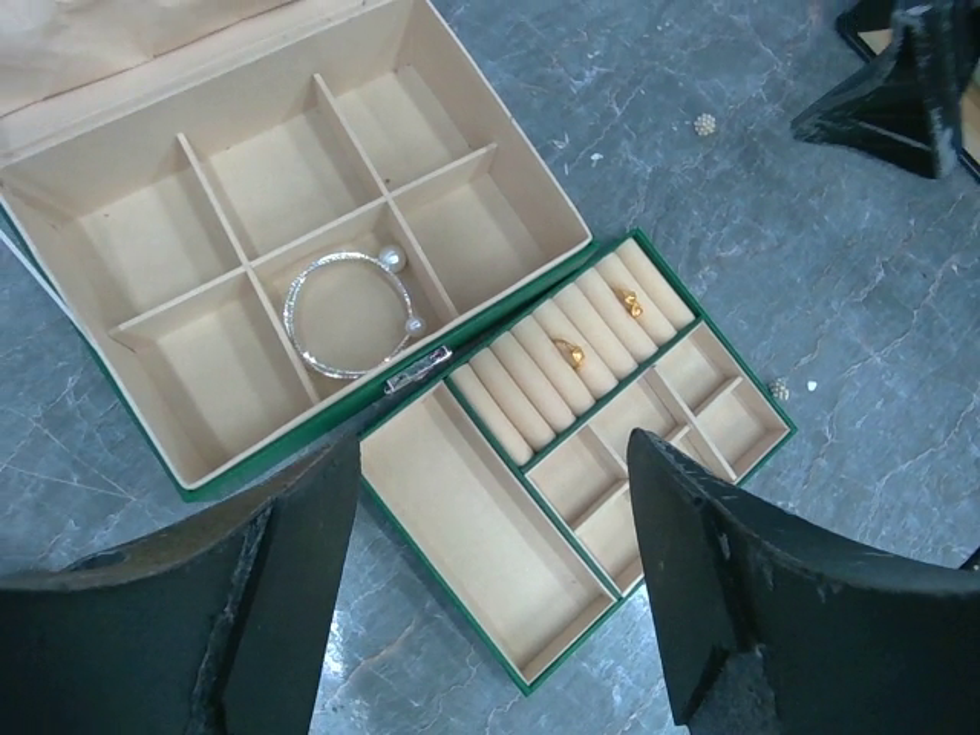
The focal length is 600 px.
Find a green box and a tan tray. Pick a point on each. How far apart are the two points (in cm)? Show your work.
Green box: pixel (521, 169), depth ~ 32.7 cm
Tan tray: pixel (460, 521), depth ~ 32.3 cm
Gap across the image ~ 19.4 cm
Depth gap = 32.7 - 32.3 = 0.4 cm
Straight-line distance = sqrt(gap across the image**2 + depth gap**2) = sqrt(19.4**2 + 0.4**2) = 19.4 cm
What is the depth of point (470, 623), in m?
0.302
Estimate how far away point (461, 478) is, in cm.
32.8
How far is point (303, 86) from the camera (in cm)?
32.7
